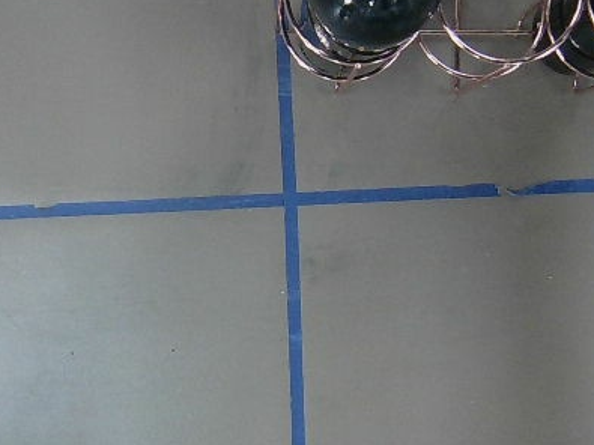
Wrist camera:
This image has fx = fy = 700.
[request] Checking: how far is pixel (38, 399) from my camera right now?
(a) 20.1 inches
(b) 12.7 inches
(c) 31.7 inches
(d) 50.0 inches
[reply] (a)
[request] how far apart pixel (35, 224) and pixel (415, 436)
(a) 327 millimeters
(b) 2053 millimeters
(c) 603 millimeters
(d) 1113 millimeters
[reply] (a)
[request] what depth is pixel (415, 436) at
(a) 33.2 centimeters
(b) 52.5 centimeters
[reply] (b)
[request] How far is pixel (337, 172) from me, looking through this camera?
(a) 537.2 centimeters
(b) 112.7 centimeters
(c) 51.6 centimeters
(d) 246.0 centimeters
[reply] (c)
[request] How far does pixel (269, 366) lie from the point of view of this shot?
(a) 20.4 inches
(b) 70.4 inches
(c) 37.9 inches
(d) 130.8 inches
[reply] (a)
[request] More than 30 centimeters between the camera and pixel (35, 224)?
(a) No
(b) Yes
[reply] (b)
